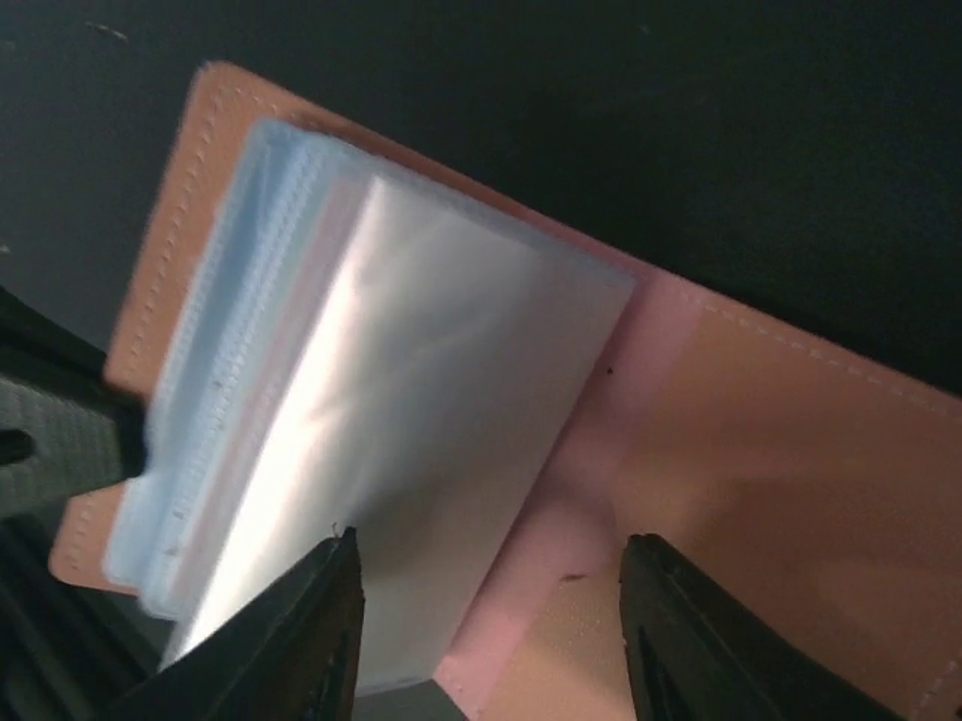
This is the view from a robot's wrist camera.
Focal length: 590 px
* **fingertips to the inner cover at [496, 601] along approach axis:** 2 centimeters
